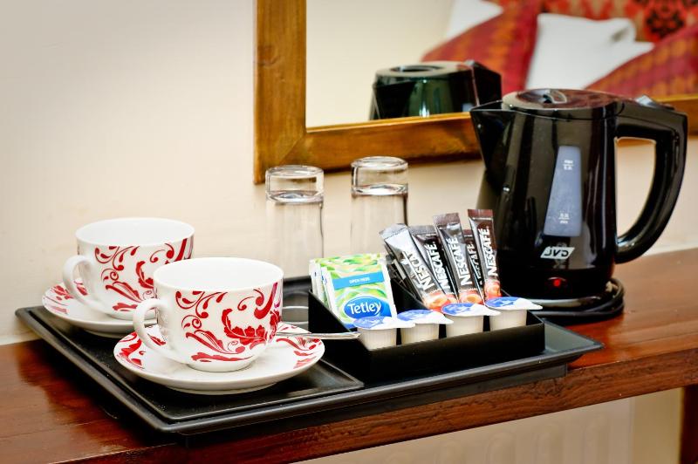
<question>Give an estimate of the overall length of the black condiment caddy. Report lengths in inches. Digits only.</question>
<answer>7.0</answer>
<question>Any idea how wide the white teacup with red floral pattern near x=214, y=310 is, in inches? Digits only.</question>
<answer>4.2</answer>
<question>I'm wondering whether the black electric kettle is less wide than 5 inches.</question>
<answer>No</answer>
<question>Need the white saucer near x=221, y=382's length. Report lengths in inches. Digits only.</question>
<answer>5.6</answer>
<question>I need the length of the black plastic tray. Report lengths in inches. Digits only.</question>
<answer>16.8</answer>
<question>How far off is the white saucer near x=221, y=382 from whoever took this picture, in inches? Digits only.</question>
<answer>40.3</answer>
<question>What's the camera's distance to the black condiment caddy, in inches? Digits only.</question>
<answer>43.0</answer>
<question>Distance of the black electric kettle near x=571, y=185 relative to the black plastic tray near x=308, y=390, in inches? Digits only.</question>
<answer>12.4</answer>
